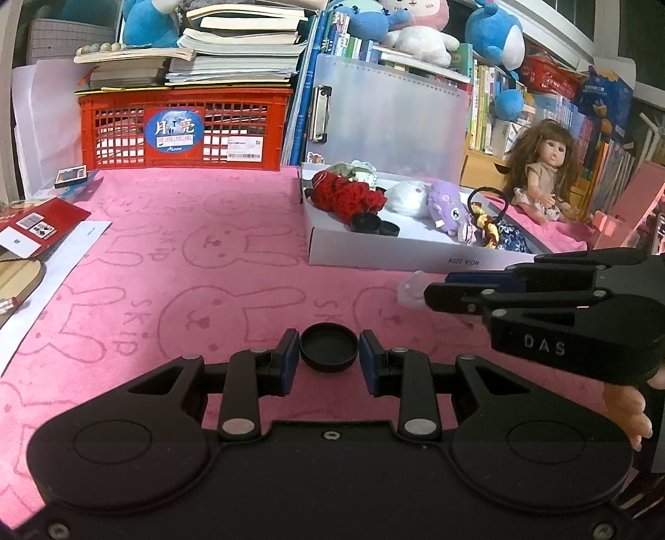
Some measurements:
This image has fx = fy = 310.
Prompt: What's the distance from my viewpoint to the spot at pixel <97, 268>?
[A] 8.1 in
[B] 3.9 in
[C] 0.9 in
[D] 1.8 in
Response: [A] 8.1 in

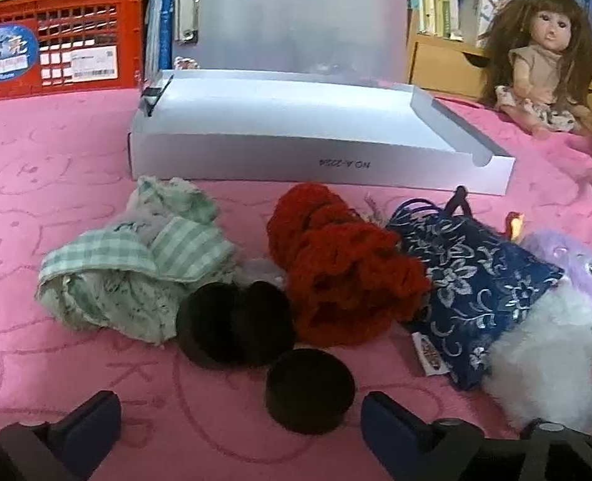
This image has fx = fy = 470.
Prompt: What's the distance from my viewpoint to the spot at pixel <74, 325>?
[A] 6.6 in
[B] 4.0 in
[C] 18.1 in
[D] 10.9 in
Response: [A] 6.6 in

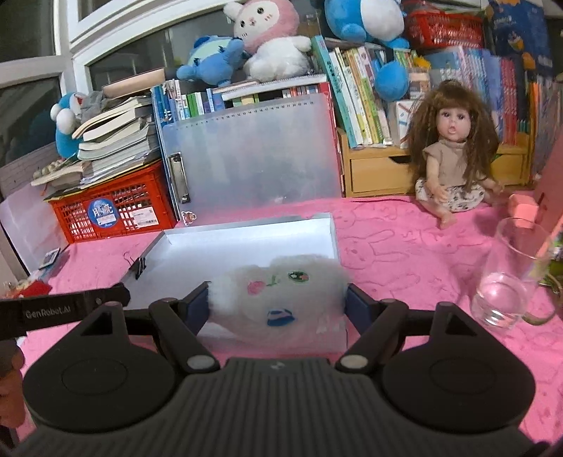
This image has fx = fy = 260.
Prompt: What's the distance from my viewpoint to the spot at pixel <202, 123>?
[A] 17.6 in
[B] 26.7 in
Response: [A] 17.6 in

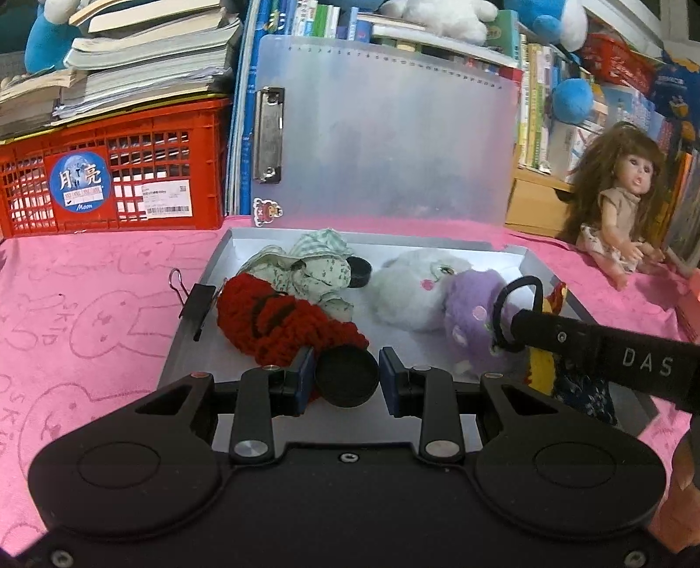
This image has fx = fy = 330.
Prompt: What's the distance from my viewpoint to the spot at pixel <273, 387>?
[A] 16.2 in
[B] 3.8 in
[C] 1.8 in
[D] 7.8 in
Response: [B] 3.8 in

